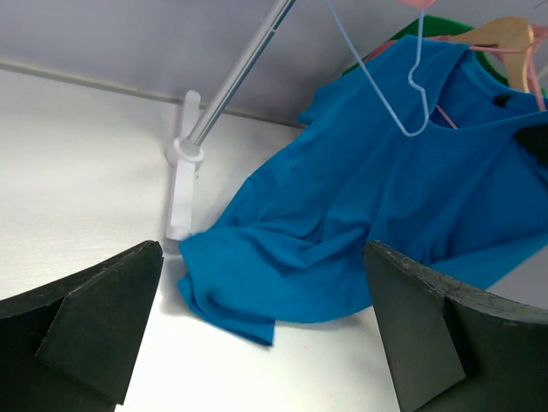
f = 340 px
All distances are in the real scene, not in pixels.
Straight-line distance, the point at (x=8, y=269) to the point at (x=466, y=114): 564 millimetres.
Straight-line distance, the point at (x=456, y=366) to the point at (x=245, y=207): 458 millimetres.
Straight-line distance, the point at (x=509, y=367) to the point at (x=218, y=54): 711 millimetres.
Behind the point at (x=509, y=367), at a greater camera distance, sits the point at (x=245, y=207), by 465 millimetres.
